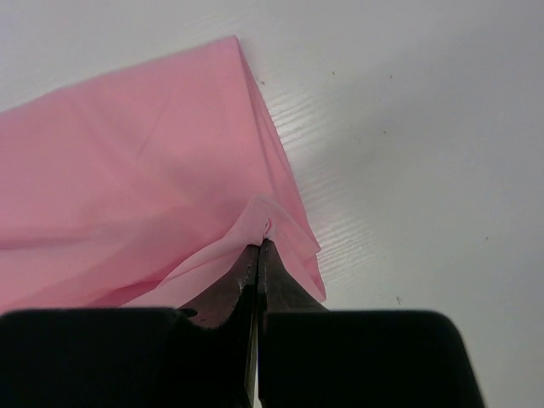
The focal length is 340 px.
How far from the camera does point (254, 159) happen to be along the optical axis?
230 mm

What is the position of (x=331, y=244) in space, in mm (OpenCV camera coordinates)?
(42, 28, 247)

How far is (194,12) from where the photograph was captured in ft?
0.714

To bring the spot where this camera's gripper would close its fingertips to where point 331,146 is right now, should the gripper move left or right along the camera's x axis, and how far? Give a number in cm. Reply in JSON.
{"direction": "right", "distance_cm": 4.7}

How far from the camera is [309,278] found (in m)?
0.246

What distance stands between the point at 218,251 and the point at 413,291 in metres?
0.154

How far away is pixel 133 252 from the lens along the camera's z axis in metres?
0.229

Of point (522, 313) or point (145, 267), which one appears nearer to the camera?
point (145, 267)

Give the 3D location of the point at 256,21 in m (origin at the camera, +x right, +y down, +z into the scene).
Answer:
(-0.012, -0.124, 0.223)

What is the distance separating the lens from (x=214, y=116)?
226 millimetres

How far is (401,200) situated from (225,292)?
196 millimetres

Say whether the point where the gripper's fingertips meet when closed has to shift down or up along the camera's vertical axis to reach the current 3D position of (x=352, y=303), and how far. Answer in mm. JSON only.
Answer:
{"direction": "down", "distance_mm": 55}

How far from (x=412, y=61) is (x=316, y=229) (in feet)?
0.458

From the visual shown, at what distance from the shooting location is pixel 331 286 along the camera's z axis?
251mm

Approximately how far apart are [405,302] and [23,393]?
0.268 m

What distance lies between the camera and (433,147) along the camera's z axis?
24.9cm

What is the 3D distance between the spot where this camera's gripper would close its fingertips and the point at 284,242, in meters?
0.086

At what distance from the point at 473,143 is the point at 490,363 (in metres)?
0.182

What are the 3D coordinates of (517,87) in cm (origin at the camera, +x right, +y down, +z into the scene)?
(18.5, -9.0, 25.2)

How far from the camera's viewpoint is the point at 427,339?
0.105 feet

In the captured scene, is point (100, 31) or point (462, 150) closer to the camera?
point (100, 31)

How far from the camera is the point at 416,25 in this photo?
0.237 metres

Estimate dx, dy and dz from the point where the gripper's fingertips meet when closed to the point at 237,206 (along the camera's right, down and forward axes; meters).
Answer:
(-0.020, -0.019, 0.082)

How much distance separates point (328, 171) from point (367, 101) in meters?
0.057
